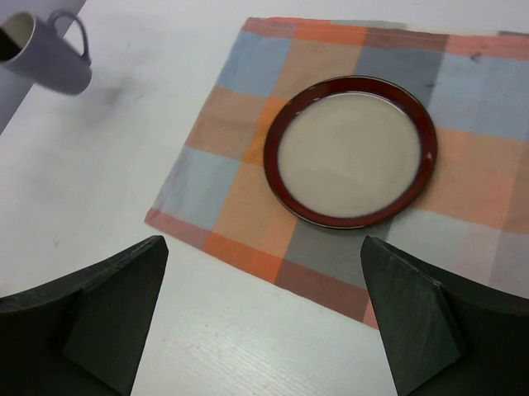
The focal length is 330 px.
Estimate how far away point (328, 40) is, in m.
0.466
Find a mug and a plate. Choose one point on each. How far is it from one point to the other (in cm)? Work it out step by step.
Mug: at (34, 51), depth ≈ 41.8 cm
Plate: at (351, 144), depth ≈ 40.6 cm
Offset across the image ≈ 42.7 cm
Depth offset = 41.8 - 40.6 = 1.2 cm
Distance = sqrt(offset across the image^2 + depth offset^2) = sqrt(42.7^2 + 1.2^2) = 42.7 cm
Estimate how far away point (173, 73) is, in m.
0.546
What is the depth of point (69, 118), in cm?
59.3
